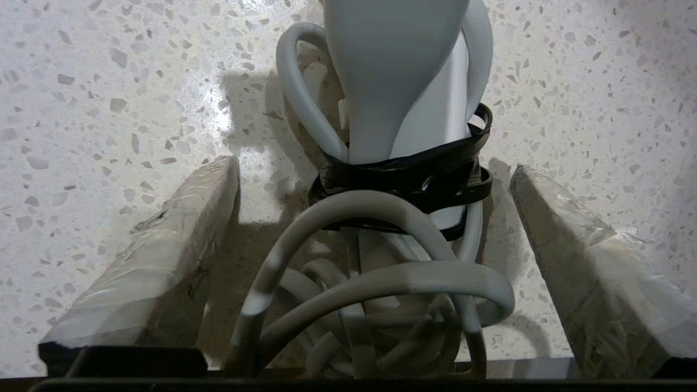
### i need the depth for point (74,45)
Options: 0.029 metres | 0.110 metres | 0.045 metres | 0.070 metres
0.110 metres

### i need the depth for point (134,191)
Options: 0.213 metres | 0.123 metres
0.123 metres

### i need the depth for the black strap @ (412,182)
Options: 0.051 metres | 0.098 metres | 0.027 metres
0.098 metres

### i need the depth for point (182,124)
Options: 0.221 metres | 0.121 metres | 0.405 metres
0.121 metres

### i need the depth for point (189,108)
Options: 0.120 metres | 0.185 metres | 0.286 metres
0.120 metres

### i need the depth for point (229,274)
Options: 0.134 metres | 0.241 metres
0.134 metres

